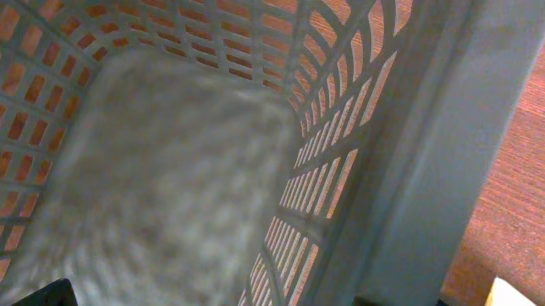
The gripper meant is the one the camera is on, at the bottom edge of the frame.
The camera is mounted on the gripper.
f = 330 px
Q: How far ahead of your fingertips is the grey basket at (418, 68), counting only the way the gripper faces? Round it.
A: Roughly 1 centimeter.
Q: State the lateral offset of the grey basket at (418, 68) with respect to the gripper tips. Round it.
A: About 4 centimeters right, I think.
